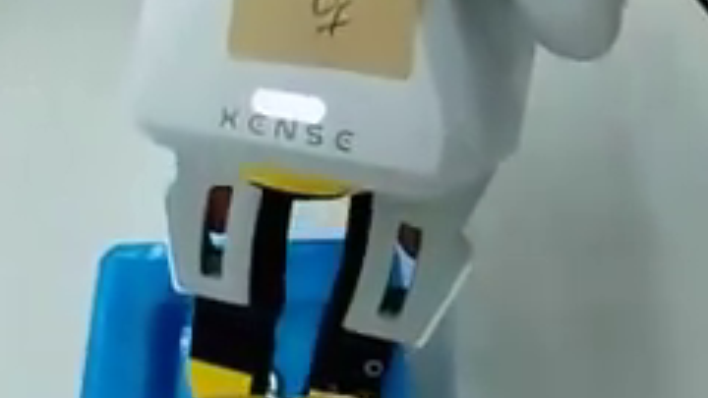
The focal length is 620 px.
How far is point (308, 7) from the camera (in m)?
0.085
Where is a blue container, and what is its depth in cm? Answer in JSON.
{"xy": [134, 387], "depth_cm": 24.7}
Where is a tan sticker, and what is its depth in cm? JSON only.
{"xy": [337, 13], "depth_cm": 8.4}
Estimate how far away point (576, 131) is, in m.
0.307
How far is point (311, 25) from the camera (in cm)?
8.4
